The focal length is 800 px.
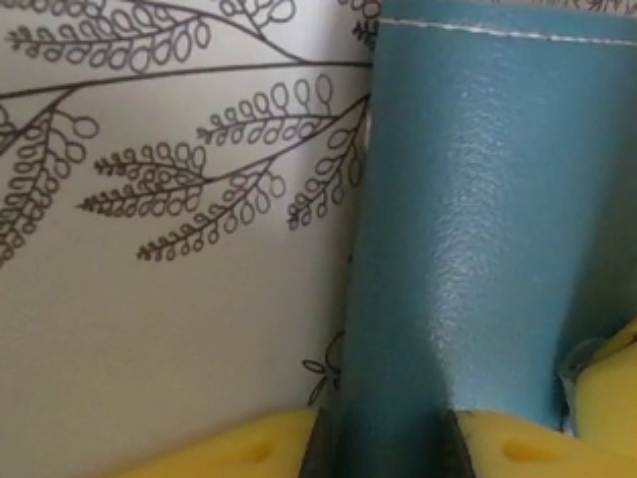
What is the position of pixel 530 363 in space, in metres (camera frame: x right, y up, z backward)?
(0.028, -0.016, -0.104)

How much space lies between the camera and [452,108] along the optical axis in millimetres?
83

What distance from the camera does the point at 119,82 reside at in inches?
2.80

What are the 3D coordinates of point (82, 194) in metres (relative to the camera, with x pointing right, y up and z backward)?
(-0.021, 0.004, -0.072)

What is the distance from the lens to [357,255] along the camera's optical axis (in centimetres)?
9.0

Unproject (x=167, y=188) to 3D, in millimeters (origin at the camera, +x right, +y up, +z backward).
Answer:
(-14, 5, -78)

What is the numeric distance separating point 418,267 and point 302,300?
1.5 cm

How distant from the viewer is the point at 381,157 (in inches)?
3.35

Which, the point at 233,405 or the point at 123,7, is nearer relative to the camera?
the point at 123,7

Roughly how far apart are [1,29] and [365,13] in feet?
0.14

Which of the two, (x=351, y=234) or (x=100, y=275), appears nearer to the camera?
(x=100, y=275)

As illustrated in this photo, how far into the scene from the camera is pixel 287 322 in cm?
9.4

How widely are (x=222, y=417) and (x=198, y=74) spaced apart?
3.8cm

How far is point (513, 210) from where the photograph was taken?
0.09 m

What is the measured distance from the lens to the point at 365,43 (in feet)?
0.30

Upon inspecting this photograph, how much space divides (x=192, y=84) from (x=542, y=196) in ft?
0.15

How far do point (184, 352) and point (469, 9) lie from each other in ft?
0.15

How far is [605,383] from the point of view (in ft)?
0.33

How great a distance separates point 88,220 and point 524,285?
0.174 feet

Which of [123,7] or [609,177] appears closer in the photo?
[123,7]

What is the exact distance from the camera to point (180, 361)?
0.08 m
